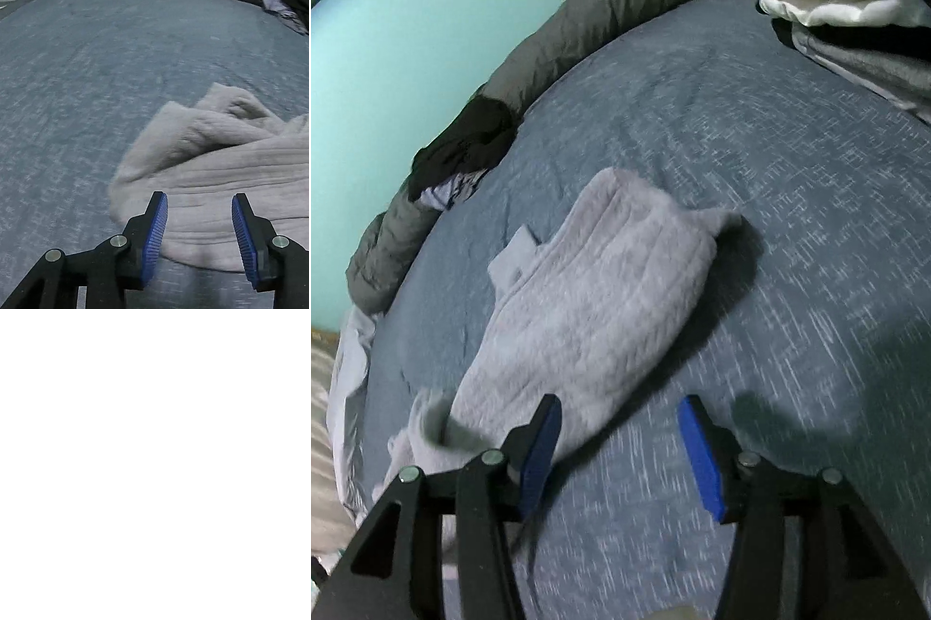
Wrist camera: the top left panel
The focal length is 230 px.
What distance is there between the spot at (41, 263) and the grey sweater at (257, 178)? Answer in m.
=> 0.224
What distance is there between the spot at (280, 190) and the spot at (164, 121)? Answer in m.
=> 0.154
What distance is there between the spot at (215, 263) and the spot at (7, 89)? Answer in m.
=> 0.395
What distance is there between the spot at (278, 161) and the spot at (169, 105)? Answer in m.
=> 0.141
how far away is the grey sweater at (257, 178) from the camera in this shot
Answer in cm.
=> 23.0
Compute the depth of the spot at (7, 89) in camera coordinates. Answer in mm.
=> 315
